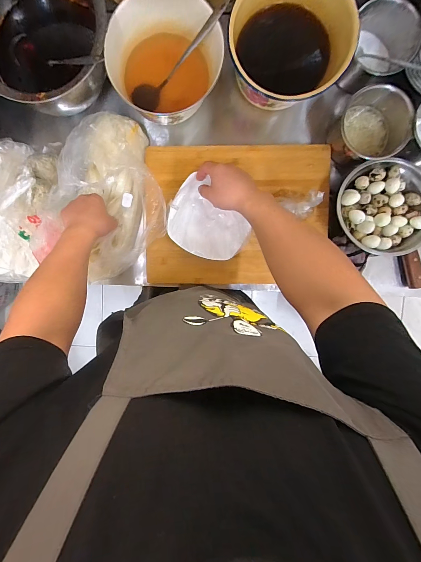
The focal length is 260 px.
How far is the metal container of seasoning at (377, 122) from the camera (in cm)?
51.1
